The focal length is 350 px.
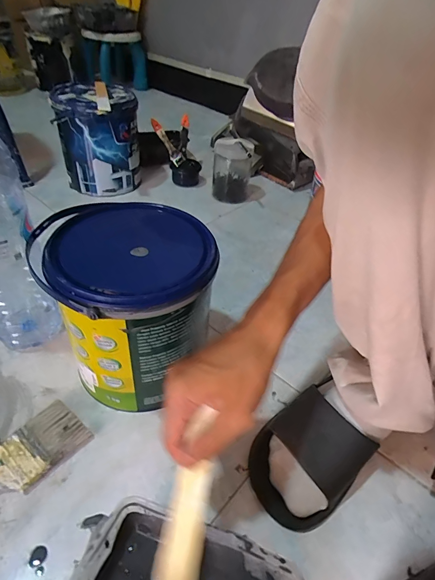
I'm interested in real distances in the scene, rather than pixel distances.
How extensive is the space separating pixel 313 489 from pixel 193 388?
7.67 inches

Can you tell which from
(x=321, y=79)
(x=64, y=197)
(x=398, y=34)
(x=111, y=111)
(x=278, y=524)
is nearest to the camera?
(x=398, y=34)

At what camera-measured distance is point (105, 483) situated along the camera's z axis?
37.6 cm

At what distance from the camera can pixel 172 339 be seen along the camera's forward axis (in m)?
0.37

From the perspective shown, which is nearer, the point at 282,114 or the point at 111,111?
the point at 111,111

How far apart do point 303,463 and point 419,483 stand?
15.1 cm

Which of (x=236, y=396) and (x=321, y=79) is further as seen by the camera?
(x=236, y=396)

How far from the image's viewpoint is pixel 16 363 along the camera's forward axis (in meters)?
0.47

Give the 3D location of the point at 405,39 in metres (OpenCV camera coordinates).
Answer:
(0.076, -0.102, 0.142)

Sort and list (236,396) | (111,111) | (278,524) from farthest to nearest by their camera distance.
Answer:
(111,111)
(278,524)
(236,396)

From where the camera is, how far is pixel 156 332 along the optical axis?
35.0cm

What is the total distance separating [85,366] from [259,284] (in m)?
0.34

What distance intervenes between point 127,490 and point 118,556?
3.16 inches

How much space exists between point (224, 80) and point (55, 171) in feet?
2.73

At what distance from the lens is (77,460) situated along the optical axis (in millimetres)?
392

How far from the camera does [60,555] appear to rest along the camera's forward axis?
1.080 ft

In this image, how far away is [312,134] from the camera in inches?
9.87

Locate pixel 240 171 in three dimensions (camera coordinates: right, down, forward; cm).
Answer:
(5.6, -28.8, 85.0)

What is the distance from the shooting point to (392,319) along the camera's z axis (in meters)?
0.25

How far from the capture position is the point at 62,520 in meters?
0.35

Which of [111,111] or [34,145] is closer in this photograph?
[111,111]

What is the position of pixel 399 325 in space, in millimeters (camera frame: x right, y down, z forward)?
(131, 26, 252)

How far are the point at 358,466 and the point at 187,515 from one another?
19.7 cm
